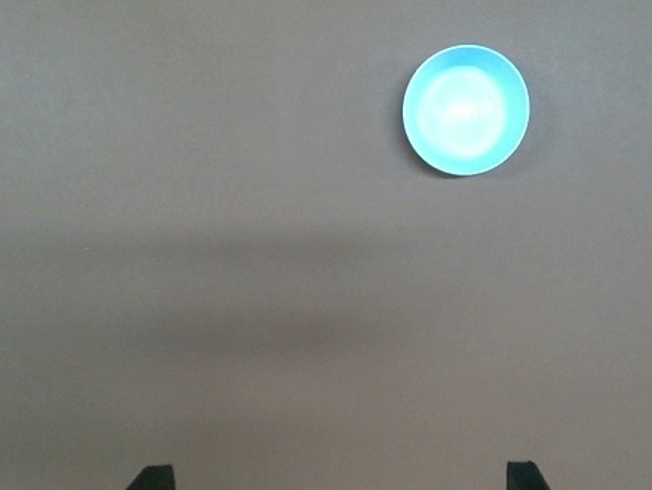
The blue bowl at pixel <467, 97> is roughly 12.3 centimeters across.
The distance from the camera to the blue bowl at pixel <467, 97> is 56.4 centimeters.
